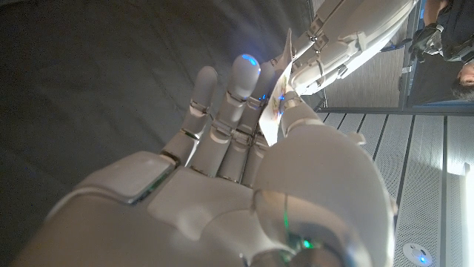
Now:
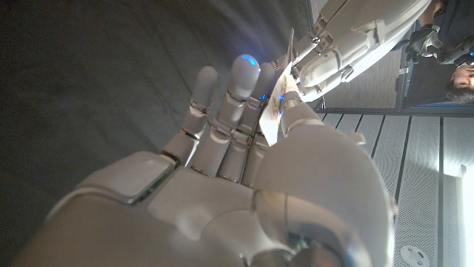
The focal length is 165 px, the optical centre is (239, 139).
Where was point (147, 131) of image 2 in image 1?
[154, 126]
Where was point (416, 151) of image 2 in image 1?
[419, 151]
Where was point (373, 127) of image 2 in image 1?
[376, 126]
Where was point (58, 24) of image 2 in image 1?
[76, 26]
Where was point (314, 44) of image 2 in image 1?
[311, 42]
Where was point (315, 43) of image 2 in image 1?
[313, 41]
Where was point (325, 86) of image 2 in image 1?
[323, 81]
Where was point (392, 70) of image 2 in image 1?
[395, 68]
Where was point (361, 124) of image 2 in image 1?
[363, 124]
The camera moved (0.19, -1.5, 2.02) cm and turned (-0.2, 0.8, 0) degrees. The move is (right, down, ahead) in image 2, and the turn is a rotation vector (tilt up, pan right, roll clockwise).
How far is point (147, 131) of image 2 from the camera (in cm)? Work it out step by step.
Same point in image 1: (154, 126)
Lens distortion: small
With the camera's turn undone = (154, 126) rotated by (0.2, -0.8, 0) degrees = (151, 125)
Shift in y = 125 - 131 = -6 px, too small to triangulate
Estimated depth ~ 43.2 cm
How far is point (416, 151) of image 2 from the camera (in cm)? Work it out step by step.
Same point in image 1: (419, 151)
Lens distortion: small
With the camera's turn undone = (419, 151) rotated by (0.2, -0.8, 0) degrees = (414, 150)
Shift in x = 414 - 416 = -2 px, too small to triangulate
Estimated depth ~ 160.0 cm
